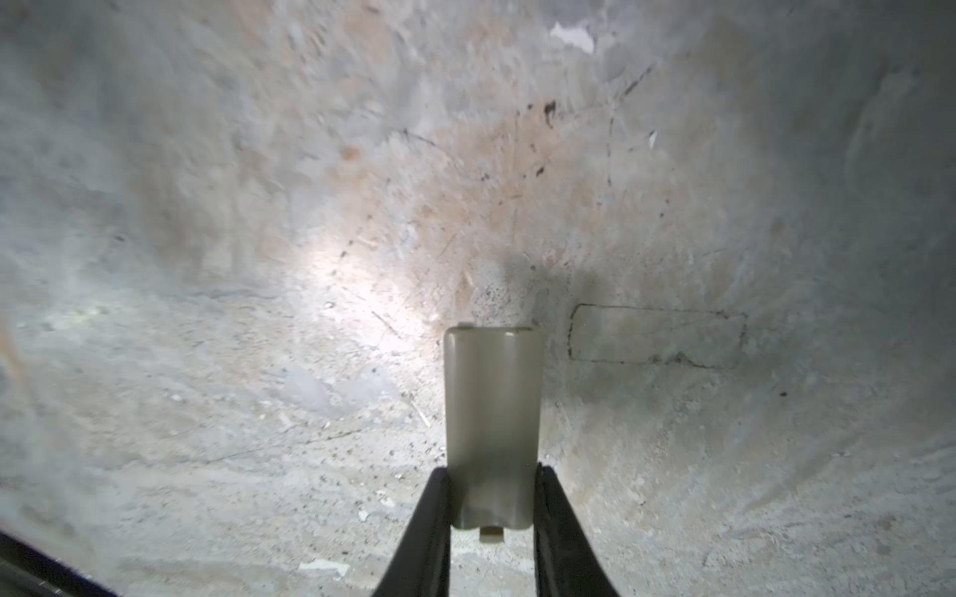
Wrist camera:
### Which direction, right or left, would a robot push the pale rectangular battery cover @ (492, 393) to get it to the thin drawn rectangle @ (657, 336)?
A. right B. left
A

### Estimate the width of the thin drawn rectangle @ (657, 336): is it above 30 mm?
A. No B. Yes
A

